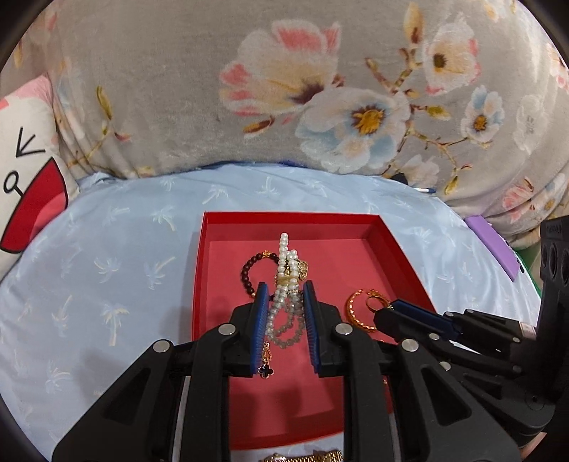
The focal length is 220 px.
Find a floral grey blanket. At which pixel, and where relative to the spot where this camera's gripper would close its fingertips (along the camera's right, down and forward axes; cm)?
(285, 89), offset (0.1, -25.8, 16.3)

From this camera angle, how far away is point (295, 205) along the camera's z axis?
0.328m

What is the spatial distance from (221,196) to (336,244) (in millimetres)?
188

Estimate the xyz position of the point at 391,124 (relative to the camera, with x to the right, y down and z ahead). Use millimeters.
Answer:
(206, -205, 352)

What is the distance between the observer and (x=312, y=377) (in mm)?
173

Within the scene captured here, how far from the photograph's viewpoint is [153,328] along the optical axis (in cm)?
17.9

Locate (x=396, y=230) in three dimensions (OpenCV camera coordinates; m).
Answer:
(0.196, -0.001, 0.347)

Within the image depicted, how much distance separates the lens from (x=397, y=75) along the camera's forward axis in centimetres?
26.4

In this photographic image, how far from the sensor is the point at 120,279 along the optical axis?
0.206 meters

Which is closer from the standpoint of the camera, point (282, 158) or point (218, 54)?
point (218, 54)

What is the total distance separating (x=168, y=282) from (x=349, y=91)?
386 millimetres

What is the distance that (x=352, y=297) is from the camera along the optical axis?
242mm

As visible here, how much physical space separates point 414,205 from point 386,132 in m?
0.158

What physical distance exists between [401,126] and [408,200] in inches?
6.01

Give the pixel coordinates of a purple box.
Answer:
(494, 245)

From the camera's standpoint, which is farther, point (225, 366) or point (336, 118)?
point (336, 118)

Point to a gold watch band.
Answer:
[309, 460]

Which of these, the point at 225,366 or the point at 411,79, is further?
the point at 411,79

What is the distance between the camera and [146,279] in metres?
0.217

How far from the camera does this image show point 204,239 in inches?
9.18

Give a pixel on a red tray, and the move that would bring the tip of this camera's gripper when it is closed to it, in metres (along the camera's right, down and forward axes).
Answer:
(213, 256), offset (-0.087, -0.003, 0.129)
